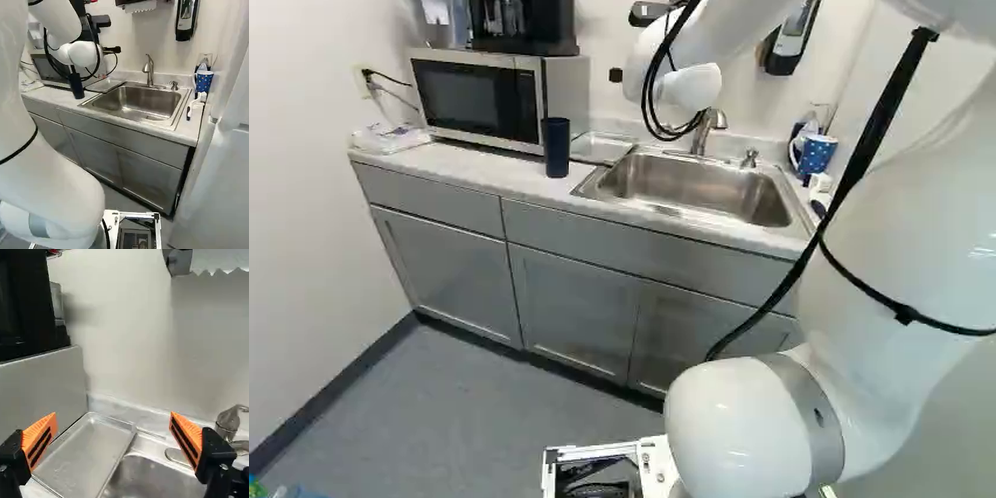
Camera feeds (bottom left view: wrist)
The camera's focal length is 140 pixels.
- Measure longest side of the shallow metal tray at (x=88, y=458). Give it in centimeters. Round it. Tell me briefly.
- About 32 cm, I think.
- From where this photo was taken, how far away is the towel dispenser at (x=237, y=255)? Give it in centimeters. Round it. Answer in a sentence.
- Its depth is about 20 cm.
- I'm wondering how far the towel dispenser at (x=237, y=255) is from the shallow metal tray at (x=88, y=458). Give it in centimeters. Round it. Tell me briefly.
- About 57 cm.
